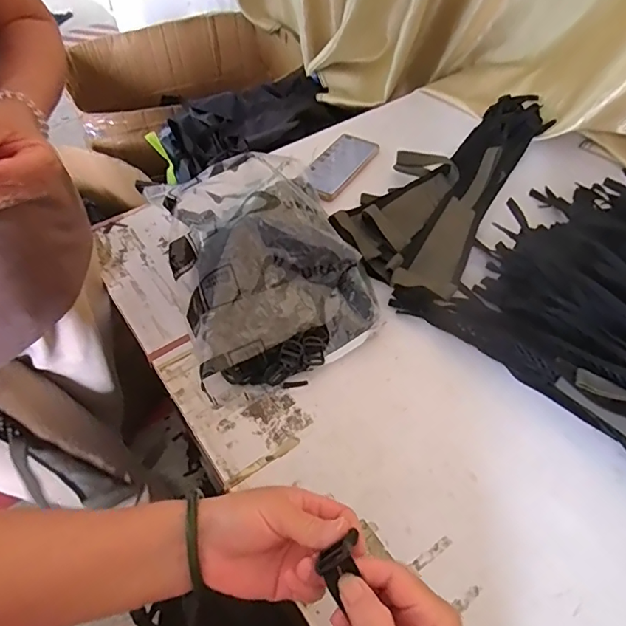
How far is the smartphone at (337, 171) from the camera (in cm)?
79.6
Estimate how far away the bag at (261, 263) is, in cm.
58.5
